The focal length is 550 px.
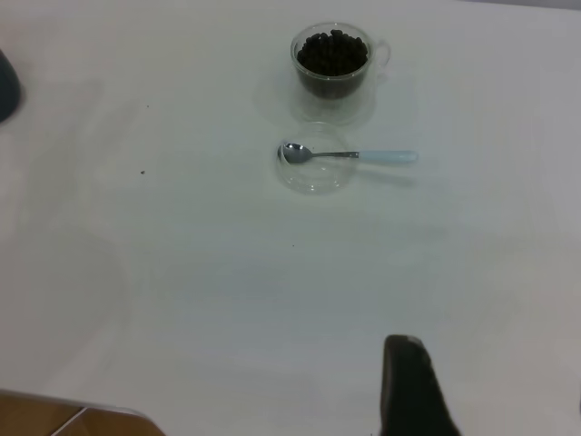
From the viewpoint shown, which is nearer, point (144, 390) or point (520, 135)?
point (144, 390)

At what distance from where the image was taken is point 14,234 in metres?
0.560

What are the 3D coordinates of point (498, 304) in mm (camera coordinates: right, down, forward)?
(192, 74, 501)

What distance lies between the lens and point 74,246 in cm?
55.0

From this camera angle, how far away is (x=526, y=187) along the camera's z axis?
0.565 metres

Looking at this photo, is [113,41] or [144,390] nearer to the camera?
[144,390]

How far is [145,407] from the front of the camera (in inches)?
18.36

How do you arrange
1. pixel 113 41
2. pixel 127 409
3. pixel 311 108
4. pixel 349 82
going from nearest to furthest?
pixel 127 409 → pixel 349 82 → pixel 311 108 → pixel 113 41

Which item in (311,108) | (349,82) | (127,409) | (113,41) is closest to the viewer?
(127,409)

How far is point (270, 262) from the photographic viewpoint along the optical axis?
532 millimetres

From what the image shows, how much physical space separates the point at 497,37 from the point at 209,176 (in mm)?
395

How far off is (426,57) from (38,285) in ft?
1.636

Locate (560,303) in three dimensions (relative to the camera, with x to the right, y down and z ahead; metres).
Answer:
(0.246, 0.072, 0.499)

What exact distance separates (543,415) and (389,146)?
0.976ft

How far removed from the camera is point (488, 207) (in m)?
0.554

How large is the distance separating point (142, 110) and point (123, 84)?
0.050 m

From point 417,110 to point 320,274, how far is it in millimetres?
234

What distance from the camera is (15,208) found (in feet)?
1.891

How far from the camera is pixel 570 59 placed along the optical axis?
25.85 inches

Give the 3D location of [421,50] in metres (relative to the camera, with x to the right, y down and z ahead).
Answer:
(0.165, -0.210, 0.675)

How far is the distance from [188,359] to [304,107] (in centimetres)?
31.2

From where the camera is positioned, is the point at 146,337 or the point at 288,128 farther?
the point at 288,128

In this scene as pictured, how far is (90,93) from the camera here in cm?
66.0
